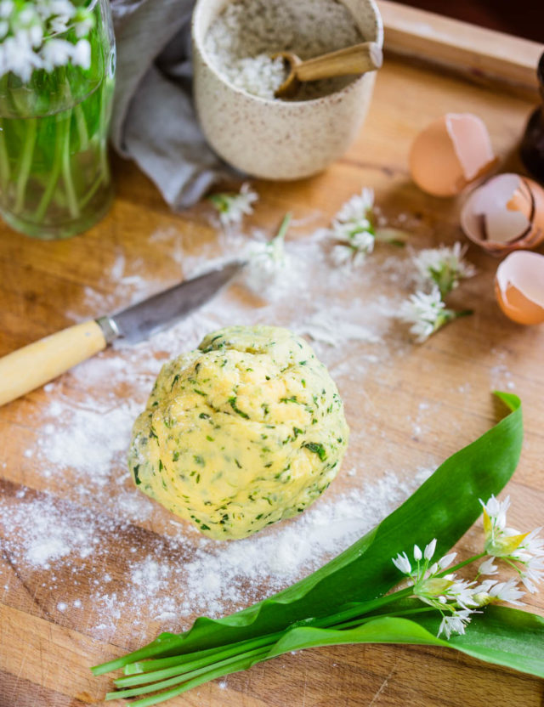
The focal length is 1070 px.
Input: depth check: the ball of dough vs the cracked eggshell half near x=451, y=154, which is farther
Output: the cracked eggshell half
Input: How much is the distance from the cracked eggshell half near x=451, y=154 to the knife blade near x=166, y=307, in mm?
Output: about 179 millimeters
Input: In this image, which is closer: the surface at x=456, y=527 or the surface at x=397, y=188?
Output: the surface at x=456, y=527
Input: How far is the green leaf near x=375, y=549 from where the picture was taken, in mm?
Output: about 512 millimeters
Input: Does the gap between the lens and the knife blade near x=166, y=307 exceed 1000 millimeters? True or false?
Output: false
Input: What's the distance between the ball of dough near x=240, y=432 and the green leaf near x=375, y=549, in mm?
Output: about 89 millimeters
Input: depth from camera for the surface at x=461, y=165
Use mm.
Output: about 592 millimeters
